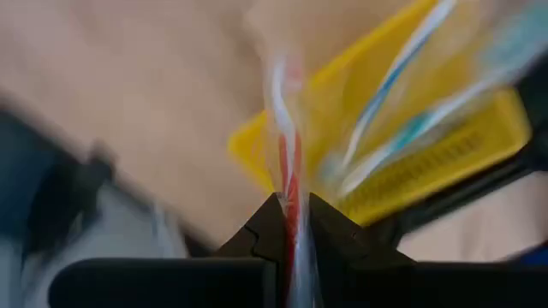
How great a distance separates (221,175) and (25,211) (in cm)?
23.4

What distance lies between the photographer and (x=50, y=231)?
0.318m

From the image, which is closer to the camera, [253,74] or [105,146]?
[253,74]

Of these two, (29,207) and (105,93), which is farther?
(29,207)

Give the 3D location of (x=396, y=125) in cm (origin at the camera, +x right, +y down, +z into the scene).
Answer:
(8.6, -2.1, 19.1)

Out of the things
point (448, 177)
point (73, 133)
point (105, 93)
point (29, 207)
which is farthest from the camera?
point (29, 207)

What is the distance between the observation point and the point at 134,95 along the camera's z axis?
232mm

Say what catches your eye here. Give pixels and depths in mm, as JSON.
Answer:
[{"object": "yellow bin", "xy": [445, 154], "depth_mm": 184}]

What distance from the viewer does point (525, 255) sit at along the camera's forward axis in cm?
28.6

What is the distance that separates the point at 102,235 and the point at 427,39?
36.8cm

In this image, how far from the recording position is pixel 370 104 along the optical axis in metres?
0.188

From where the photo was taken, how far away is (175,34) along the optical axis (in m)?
0.205

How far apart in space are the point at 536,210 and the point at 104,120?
405 mm

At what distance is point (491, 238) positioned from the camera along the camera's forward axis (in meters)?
0.280

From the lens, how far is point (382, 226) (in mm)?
196

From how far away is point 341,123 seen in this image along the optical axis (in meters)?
0.194

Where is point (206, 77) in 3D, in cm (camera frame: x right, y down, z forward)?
(-5.1, -6.2, 22.0)

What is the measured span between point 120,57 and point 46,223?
22.7 cm
